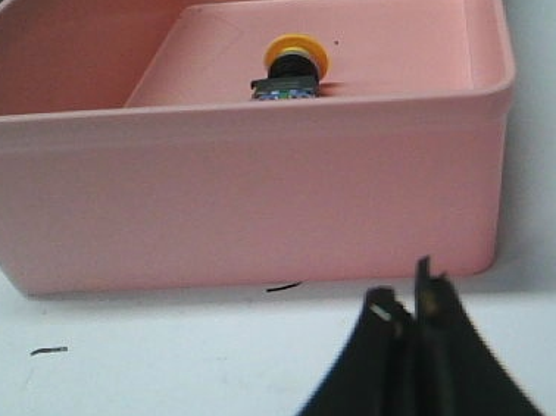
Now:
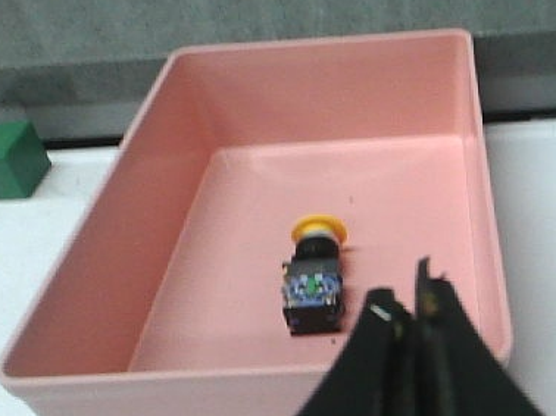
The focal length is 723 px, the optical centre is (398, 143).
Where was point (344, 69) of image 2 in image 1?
out of view
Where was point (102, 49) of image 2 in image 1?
out of view
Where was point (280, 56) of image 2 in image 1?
out of view
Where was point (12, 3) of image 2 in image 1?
out of view
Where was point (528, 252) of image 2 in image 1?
[536, 83]
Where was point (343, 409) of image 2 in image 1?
on the gripper
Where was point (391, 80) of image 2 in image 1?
out of view
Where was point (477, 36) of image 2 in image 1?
out of view
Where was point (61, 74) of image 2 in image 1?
out of view
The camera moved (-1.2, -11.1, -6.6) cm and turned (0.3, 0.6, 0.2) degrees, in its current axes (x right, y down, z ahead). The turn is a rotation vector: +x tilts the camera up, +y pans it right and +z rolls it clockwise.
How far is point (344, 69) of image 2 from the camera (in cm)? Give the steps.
In image 1: out of view, so can't triangulate
Depth ≈ 58.2 cm
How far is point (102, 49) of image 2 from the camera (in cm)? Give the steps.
In image 1: out of view, so can't triangulate
Depth ≈ 60.9 cm
